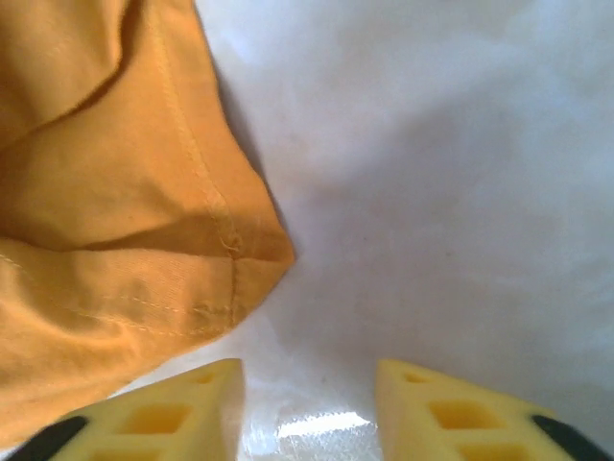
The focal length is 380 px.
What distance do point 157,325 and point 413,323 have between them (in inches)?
2.98

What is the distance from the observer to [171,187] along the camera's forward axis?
12.3 cm

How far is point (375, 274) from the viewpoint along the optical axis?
0.320 ft

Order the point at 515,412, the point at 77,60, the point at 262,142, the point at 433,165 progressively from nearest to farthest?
1. the point at 515,412
2. the point at 433,165
3. the point at 262,142
4. the point at 77,60

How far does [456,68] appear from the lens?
8.8 cm

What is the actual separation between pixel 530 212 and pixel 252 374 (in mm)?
87

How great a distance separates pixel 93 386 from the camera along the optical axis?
0.127 meters

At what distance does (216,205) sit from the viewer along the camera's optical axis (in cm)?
11.6

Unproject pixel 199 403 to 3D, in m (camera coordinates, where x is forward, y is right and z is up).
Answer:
(0.069, -0.020, -0.031)

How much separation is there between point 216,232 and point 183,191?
0.019m

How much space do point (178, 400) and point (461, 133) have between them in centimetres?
8.3

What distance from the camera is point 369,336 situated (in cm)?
9.8

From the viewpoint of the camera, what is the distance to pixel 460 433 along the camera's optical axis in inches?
2.34

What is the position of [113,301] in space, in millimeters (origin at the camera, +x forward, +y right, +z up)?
(121, -62, -21)

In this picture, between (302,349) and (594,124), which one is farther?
(302,349)

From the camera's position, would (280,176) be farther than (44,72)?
No

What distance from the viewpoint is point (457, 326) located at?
89 millimetres

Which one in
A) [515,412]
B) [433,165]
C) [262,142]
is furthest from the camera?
[262,142]

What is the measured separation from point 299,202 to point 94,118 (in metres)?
0.087

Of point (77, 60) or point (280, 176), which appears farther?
point (77, 60)

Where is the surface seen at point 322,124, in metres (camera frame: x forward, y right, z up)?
(0.103, 0.004, 0.030)

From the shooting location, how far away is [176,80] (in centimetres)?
12.3

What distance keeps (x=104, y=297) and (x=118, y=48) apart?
0.085 meters
